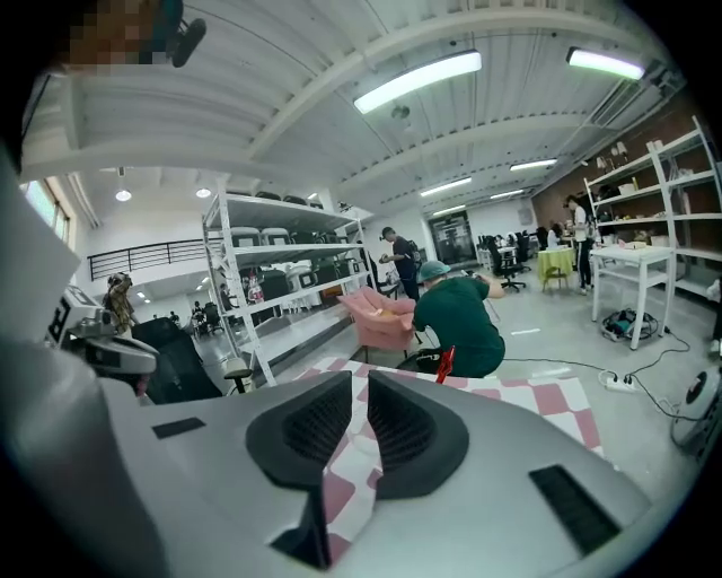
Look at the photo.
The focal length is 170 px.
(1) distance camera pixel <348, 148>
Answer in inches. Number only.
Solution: 87.0
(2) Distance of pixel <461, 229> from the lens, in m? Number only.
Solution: 4.945
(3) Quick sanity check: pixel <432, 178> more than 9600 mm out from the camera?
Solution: no
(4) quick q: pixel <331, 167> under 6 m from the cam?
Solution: yes
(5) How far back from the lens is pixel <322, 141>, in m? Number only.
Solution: 1.919
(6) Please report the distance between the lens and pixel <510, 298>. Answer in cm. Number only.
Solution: 248.7
